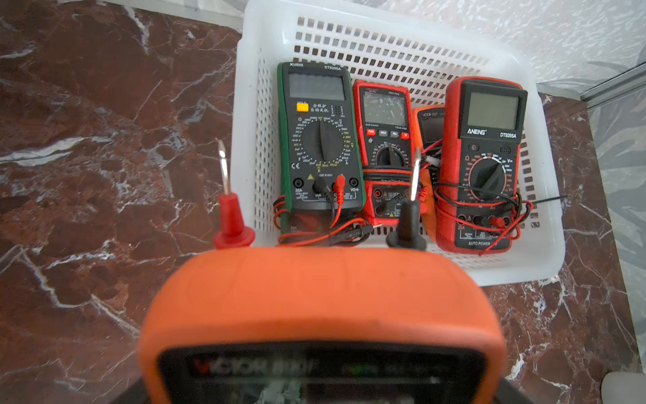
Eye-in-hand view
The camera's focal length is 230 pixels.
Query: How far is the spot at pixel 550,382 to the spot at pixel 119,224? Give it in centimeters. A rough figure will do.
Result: 62 centimeters
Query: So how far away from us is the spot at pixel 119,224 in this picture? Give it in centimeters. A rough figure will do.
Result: 24 centimeters
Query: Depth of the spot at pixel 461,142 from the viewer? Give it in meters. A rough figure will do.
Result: 0.25 meters
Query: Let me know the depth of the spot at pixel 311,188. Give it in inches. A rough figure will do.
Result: 8 inches
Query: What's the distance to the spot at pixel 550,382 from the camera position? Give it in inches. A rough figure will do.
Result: 14 inches
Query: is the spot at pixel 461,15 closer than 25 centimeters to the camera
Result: no
